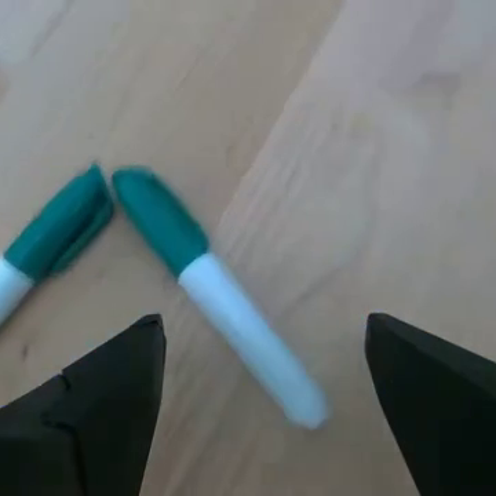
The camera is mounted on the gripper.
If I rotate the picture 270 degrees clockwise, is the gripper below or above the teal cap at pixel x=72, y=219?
above
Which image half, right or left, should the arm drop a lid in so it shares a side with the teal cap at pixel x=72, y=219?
left
